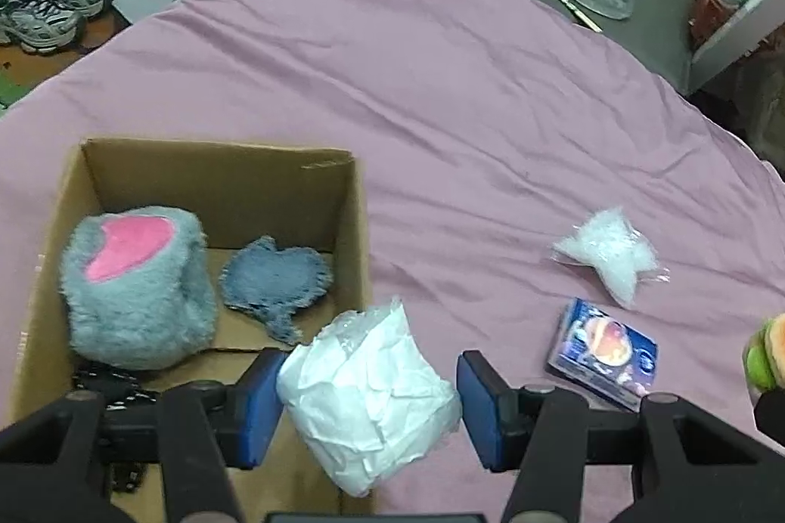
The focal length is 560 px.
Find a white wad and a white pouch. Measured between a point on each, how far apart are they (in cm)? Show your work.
White wad: pixel (371, 396), depth ≈ 12.2 cm
White pouch: pixel (606, 249), depth ≈ 36.7 cm
Gap across the image ≈ 16.4 cm
Depth gap = 36.7 - 12.2 = 24.5 cm
Distance = sqrt(gap across the image^2 + depth gap^2) = sqrt(16.4^2 + 24.5^2) = 29.5 cm
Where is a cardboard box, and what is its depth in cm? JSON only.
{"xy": [199, 177], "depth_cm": 28.6}
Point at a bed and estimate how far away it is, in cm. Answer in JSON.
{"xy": [455, 64], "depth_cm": 48.1}
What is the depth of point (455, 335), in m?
0.34
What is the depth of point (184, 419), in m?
0.09
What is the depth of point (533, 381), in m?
0.33
